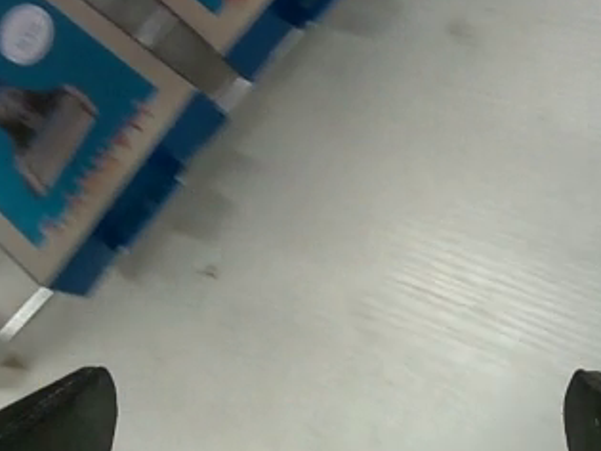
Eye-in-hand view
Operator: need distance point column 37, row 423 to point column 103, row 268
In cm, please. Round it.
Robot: 25 centimetres
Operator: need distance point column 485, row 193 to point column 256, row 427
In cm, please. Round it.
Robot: 15 centimetres
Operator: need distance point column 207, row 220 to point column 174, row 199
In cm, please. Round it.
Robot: 2 centimetres
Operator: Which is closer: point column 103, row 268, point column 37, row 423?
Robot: Point column 37, row 423
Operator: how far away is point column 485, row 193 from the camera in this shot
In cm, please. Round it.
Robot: 35 centimetres
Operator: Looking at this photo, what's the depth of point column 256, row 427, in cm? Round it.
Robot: 36 centimetres
